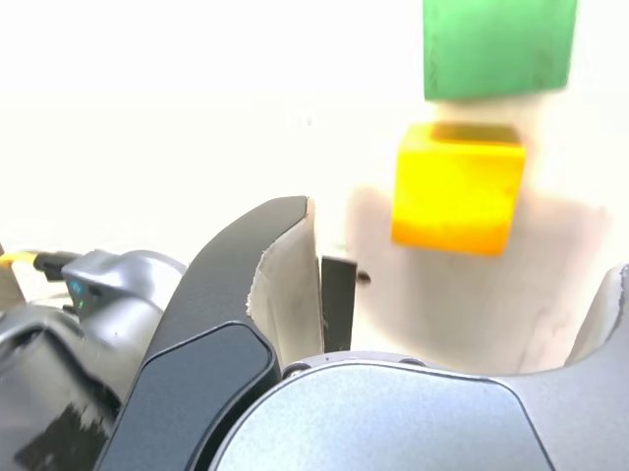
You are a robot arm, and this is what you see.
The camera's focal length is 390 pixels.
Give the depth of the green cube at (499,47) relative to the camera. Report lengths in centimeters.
Depth: 10.8 centimeters.

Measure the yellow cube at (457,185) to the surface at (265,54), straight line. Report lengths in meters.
About 0.104 meters.

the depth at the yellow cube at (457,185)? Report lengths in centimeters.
Maybe 13.0 centimeters.

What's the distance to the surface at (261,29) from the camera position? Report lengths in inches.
It's about 6.6 inches away.

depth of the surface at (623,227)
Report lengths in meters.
Somewhere near 0.155 meters.

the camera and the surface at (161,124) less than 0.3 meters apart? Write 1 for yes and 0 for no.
1

